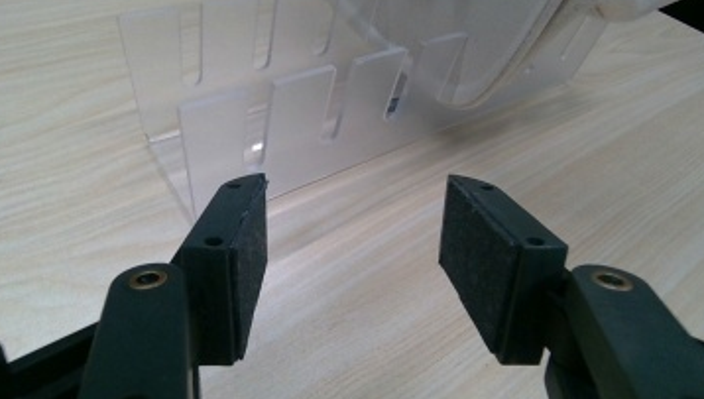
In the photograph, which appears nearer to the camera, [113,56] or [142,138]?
[142,138]

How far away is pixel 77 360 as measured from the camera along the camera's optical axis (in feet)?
0.216

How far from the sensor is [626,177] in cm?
27.4

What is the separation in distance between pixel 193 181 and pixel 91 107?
11.5cm

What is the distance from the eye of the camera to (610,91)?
34.1 centimetres

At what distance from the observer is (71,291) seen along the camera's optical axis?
0.163 meters

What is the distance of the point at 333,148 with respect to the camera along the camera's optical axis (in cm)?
21.0

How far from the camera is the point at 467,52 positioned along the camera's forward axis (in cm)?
22.0

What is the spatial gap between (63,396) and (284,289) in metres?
0.123

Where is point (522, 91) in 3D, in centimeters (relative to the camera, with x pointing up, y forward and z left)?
(7.3, 29.7, -11.5)

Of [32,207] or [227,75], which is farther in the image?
[227,75]

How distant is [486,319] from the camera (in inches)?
3.48

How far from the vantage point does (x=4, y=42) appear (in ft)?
0.834

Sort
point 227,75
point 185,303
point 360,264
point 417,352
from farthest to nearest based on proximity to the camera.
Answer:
point 227,75 → point 360,264 → point 417,352 → point 185,303

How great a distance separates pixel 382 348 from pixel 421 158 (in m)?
0.119

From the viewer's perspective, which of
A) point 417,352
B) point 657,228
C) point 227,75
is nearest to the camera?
point 417,352

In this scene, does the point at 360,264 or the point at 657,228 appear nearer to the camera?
the point at 360,264

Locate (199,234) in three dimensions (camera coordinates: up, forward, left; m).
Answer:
(-0.007, 0.079, 0.029)

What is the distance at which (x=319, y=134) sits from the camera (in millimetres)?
195

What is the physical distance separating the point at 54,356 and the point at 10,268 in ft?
0.447

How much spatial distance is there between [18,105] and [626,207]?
1.139ft

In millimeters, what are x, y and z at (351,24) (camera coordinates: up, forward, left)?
(101, 249, 1)

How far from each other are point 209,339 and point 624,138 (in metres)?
0.315
